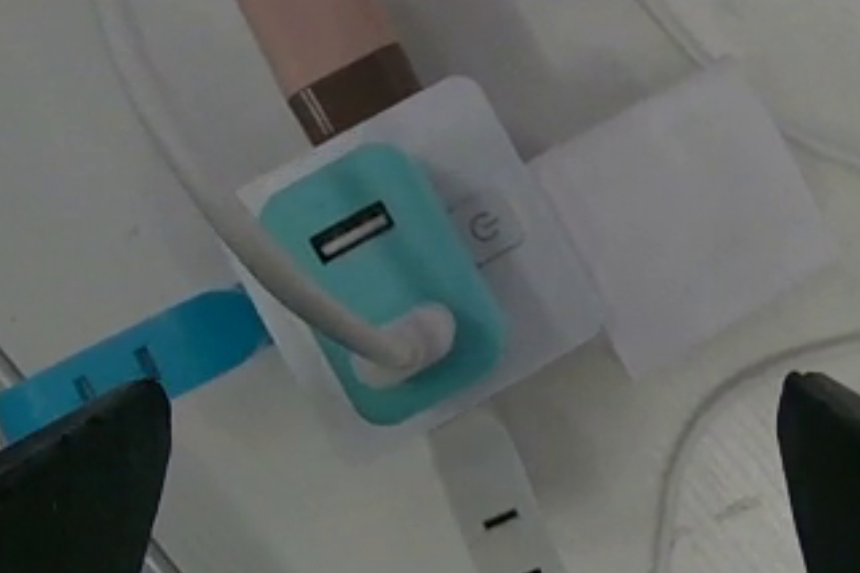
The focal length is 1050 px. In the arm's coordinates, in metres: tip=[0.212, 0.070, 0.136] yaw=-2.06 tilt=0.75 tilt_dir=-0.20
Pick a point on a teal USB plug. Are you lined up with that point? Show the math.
Teal USB plug: at (368, 228)
Going straight down, the gripper lands at: (564, 311)
Error right in the image ≈ -0.030 m
Error up in the image ≈ 0.019 m
Image right, in the arm's axes = (cos(yaw), sin(yaw)) = (cos(-2.06), sin(-2.06)) = (-0.470, -0.883)
Image up, in the arm's axes = (-sin(yaw), cos(yaw)) = (0.883, -0.470)
Move = error right · image right + error up · image up = -0.030 · (-0.470, -0.883) + 0.019 · (0.883, -0.470) = (0.031, 0.018) m
Target = tip + move = (0.212, 0.070) + (0.031, 0.018) = (0.243, 0.088) m
Length of the move = √(0.031² + 0.018²) = 0.036 m
Lined up (within 0.02 m)? 0.036 ≥ 0.02, so no
